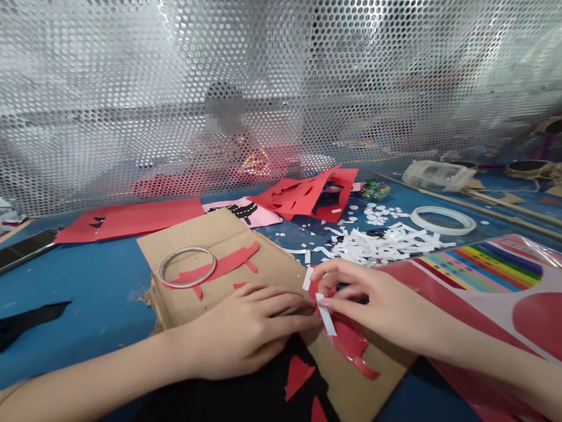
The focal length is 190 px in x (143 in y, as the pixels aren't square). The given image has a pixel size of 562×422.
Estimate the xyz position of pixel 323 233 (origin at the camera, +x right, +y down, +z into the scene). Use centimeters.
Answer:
(7.6, 5.4, 37.1)

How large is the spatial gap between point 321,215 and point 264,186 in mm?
211

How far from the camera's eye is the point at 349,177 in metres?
0.397

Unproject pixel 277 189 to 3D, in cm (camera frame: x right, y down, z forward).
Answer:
(-1.2, -7.3, 50.1)

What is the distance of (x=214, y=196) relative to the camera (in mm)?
494

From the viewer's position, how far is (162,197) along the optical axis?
1.571 ft

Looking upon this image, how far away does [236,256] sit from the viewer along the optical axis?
297mm

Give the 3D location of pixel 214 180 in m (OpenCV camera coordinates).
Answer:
(-0.194, -0.117, 0.536)

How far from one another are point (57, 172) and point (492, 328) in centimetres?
88.3

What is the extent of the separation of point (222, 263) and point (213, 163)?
1.350ft

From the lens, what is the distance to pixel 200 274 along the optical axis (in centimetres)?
26.6

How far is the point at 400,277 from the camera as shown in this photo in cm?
27.8

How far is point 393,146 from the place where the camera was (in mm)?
712

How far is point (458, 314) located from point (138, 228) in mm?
512

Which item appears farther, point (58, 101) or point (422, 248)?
point (58, 101)

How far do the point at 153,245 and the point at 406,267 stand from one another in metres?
0.391

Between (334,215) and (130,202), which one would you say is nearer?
(334,215)

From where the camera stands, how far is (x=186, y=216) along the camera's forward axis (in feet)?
1.344

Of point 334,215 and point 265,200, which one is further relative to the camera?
point 265,200

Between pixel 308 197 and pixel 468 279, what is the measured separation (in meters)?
0.259

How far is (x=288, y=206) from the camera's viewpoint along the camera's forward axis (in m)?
0.403
